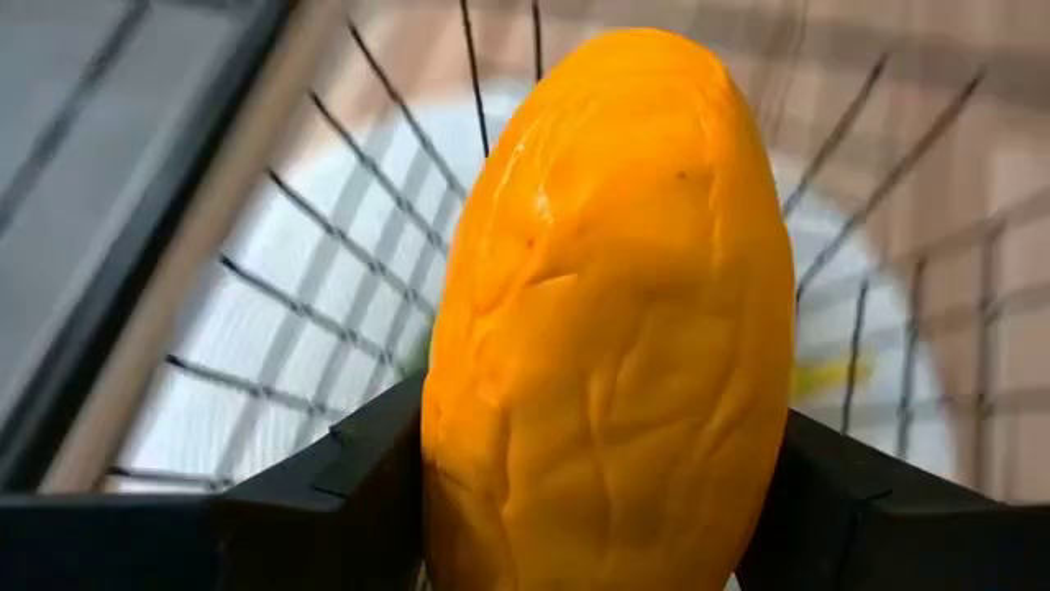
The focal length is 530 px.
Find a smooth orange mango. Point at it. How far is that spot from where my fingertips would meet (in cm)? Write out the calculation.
Where the fingertips would meet: pixel (577, 392), depth ≈ 11.0 cm
Smooth orange mango: pixel (611, 320), depth ≈ 6.3 cm
Ahead = object depth − fingertip depth = 6.3 − 11.0 = -4.7 cm
Right of the fingertips ≈ 0.0 cm
Down from the fingertips ≈ -1.7 cm
Distance = √(ahead² + right² + down²) = √((-4.7)² + 0.0² + (-1.7)²) = 5.0 cm
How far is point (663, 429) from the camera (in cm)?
6.3
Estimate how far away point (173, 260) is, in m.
0.28
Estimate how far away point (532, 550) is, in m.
0.07
